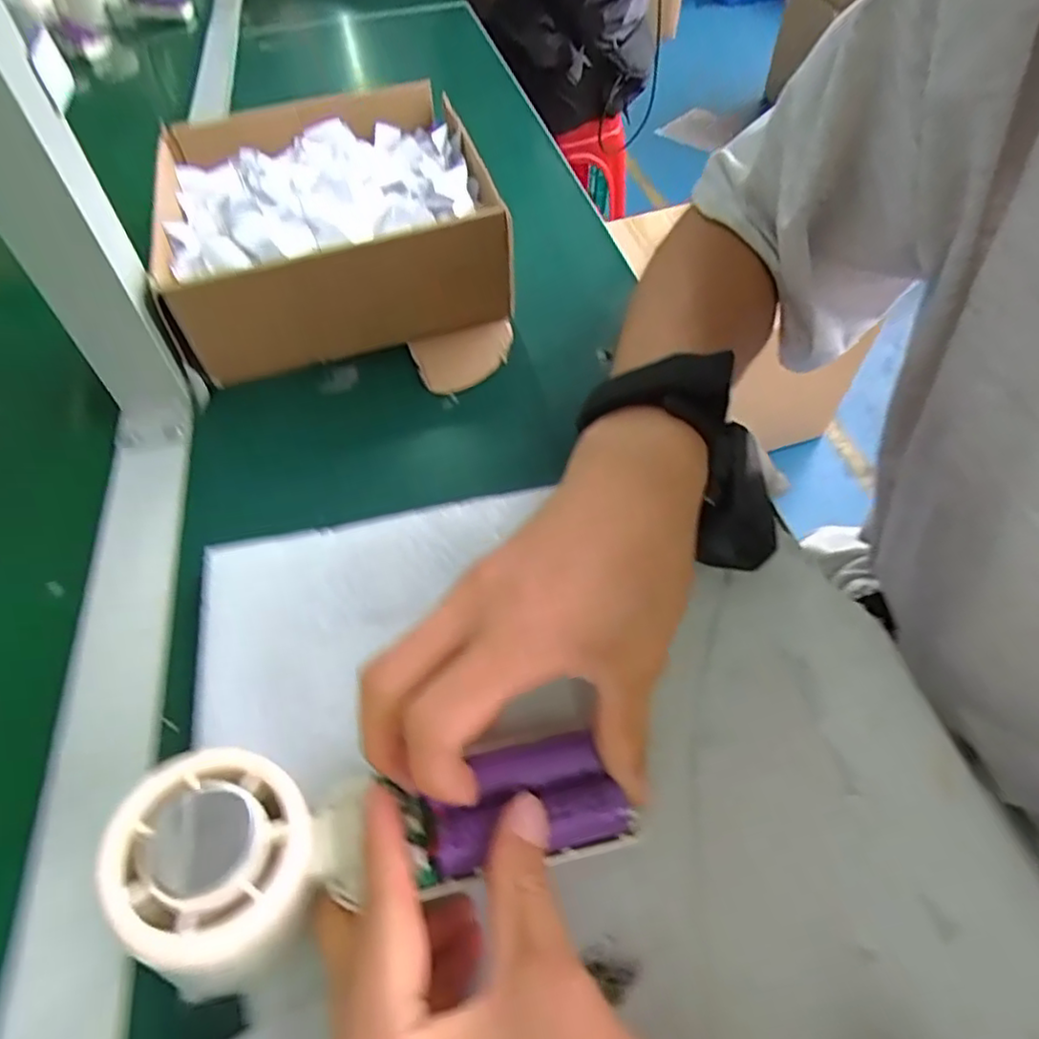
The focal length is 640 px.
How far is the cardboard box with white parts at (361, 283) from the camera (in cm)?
43.3
